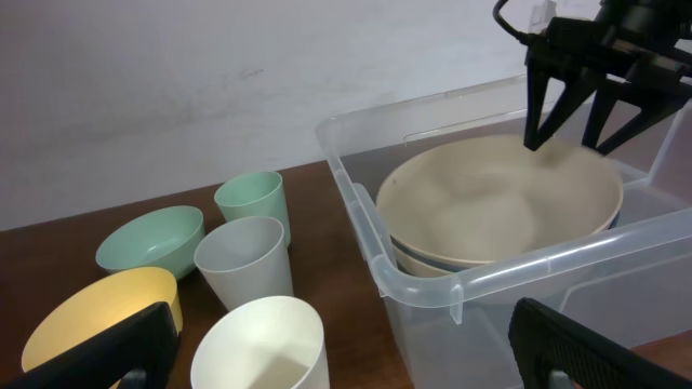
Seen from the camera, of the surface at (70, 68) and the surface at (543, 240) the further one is the surface at (70, 68).
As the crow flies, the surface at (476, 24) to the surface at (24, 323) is 73.3cm.
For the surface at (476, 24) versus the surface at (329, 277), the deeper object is the surface at (476, 24).
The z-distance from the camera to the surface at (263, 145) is 60.7cm.
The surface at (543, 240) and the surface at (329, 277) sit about 20.9cm from each other.
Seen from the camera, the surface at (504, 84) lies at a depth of 39.4cm.
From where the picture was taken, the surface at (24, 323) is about 38.2cm away.
